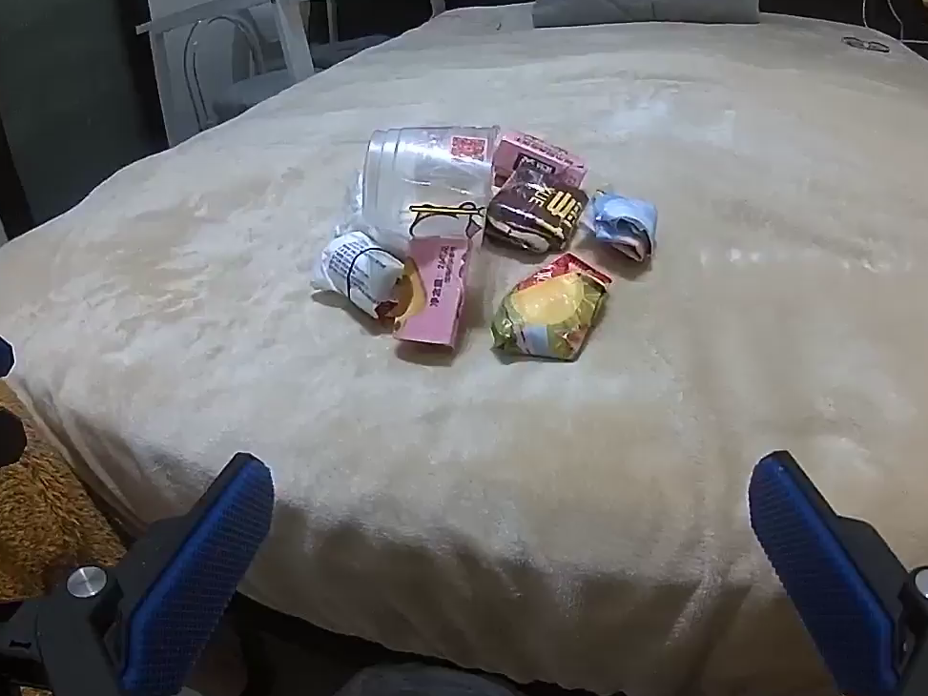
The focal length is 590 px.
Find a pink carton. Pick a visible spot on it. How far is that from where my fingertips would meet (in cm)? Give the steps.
Where the fingertips would meet: at (509, 461), depth ~ 12.9 cm
Pink carton: at (435, 280), depth ~ 32.5 cm
Ahead = object depth - fingertip depth = 32.5 - 12.9 = 19.6 cm
Right of the fingertips ~ -4.0 cm
Down from the fingertips ~ -4.7 cm
Straight-line distance = sqrt(ahead**2 + right**2 + down**2) = sqrt(19.6**2 + (-4.0)**2 + (-4.7)**2) = 20.5 cm
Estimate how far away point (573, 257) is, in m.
0.342
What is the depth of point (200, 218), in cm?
51.3
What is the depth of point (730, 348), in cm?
30.1
